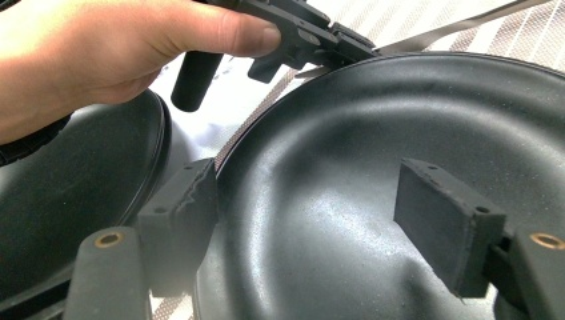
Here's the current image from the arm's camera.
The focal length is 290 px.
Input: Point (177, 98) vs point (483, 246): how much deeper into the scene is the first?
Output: roughly 15.2 cm
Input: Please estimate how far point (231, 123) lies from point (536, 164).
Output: roughly 19.8 cm
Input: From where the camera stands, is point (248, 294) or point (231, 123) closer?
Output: point (248, 294)
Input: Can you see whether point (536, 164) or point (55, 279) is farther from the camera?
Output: point (55, 279)
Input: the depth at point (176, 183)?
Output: roughly 8.5 cm
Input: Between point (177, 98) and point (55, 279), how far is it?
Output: roughly 14.3 cm
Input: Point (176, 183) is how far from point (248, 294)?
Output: roughly 8.8 cm
